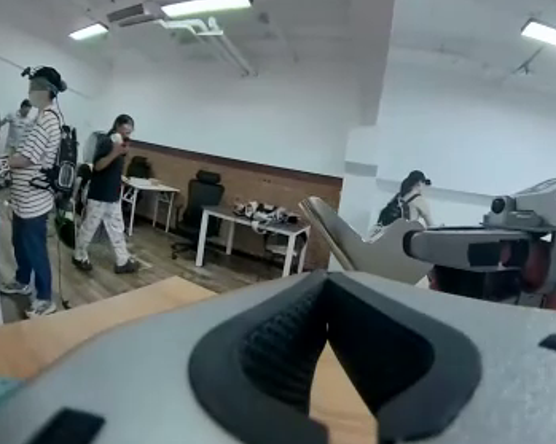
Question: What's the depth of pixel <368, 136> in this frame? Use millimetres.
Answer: 2657 millimetres

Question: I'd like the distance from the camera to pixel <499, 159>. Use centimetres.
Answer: 228.6 centimetres

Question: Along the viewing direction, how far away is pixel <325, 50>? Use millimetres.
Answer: 2752 millimetres

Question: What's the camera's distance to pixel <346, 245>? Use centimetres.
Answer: 22.0 centimetres

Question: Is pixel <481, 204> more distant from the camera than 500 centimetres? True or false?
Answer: false

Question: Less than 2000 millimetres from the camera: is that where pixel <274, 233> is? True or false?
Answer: false

